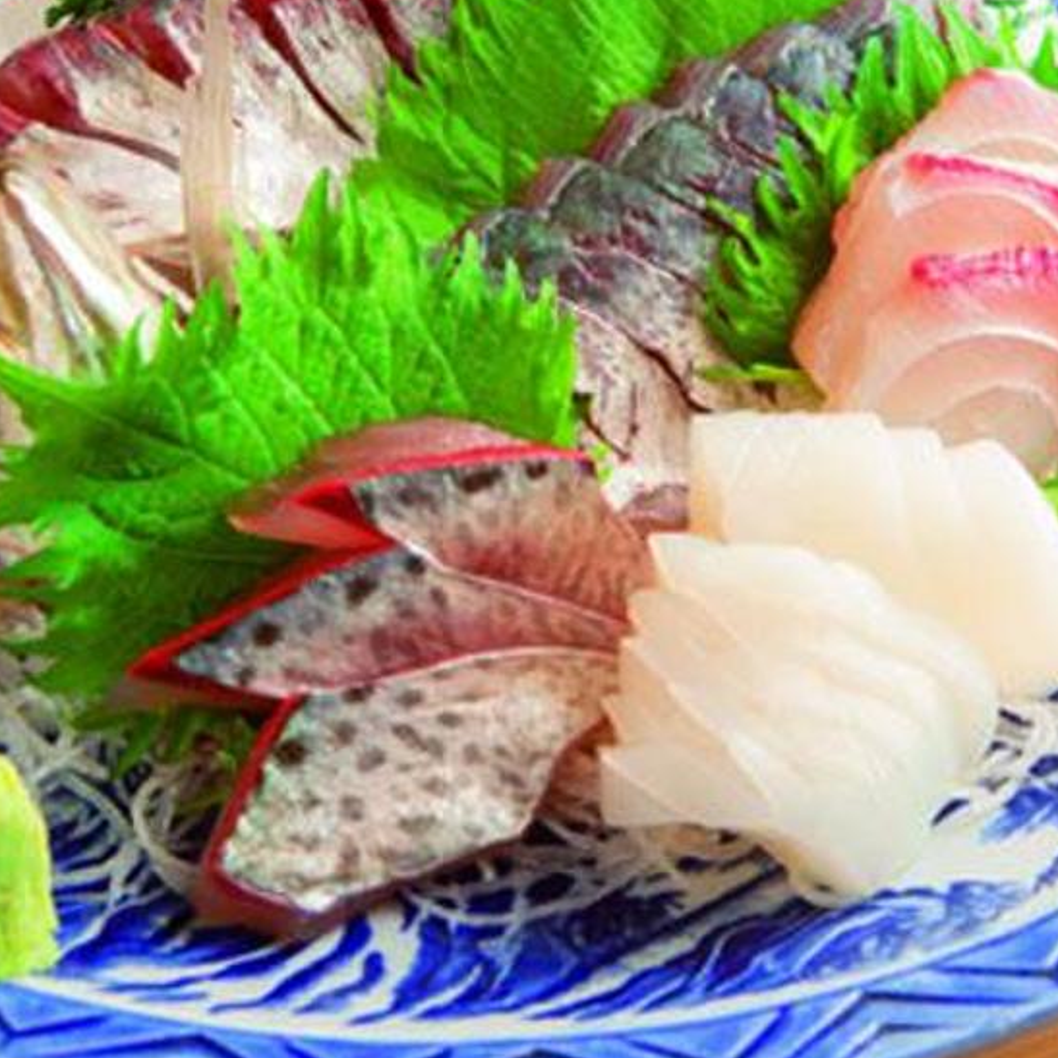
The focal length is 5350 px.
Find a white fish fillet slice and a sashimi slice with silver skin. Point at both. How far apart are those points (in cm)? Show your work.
White fish fillet slice: pixel (919, 536), depth ~ 64.2 cm
Sashimi slice with silver skin: pixel (395, 782), depth ~ 62.0 cm
Offset in the image plane ~ 6.7 cm
Depth offset = 64.2 - 62.0 = 2.2 cm
Distance = sqrt(offset in the image plane**2 + depth offset**2) = sqrt(6.7**2 + 2.2**2) = 7.1 cm
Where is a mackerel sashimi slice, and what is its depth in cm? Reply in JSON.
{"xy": [362, 627], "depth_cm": 62.3}
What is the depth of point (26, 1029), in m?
0.595
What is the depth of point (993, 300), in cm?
67.3
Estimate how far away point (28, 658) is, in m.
0.652
